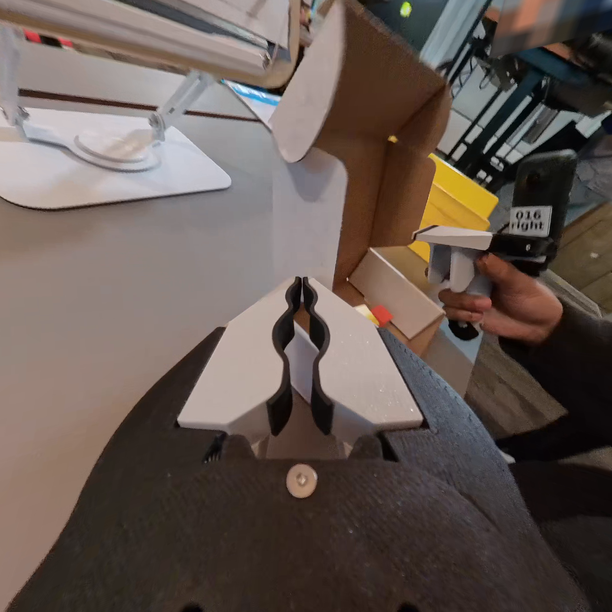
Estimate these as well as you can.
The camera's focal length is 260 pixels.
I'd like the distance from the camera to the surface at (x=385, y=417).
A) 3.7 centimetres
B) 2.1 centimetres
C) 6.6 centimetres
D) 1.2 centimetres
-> C)
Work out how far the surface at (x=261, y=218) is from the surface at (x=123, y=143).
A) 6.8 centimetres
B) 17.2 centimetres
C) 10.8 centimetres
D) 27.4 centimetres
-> B)
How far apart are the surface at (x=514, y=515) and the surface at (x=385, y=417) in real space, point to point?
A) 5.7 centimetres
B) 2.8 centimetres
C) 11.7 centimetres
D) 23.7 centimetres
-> B)
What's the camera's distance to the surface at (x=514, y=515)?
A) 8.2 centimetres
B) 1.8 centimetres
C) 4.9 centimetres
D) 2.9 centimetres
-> C)
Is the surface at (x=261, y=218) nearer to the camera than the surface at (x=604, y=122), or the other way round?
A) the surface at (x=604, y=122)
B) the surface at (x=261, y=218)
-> B)
